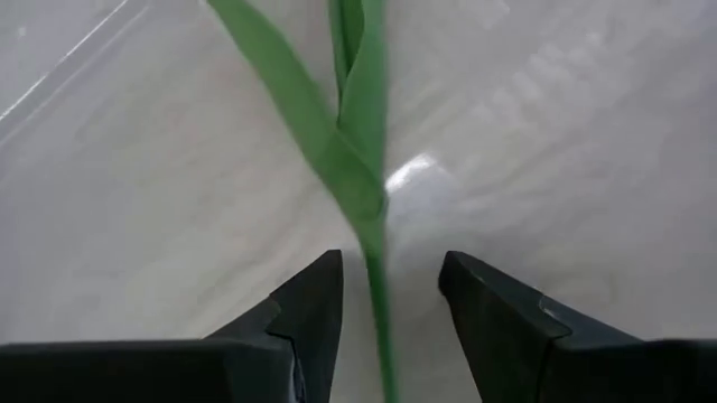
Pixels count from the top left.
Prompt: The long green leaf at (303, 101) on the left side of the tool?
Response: yes

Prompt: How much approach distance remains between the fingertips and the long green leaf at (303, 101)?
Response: Something like 3.4cm.

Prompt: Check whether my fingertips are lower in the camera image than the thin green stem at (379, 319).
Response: No.

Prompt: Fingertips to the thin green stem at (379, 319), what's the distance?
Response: Around 1.9cm, I'd say.

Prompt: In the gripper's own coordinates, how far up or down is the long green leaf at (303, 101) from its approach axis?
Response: The gripper should go 4.6cm up.

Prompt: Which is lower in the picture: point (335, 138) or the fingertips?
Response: In the picture, the fingertips appear lower than point (335, 138).

